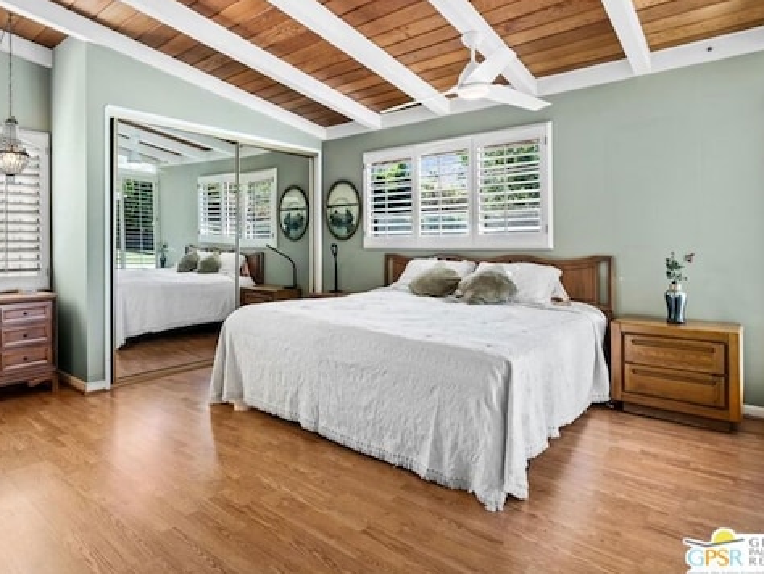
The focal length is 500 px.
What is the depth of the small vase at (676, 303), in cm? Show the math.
Edges: (675, 281), (675, 324)
True span ≈ 29.8 cm
Apparent span = 324 - 281 = 43 px
Depth = focal length × true span / apparent span = 500 × 29.8 / 43 = 346.5 cm
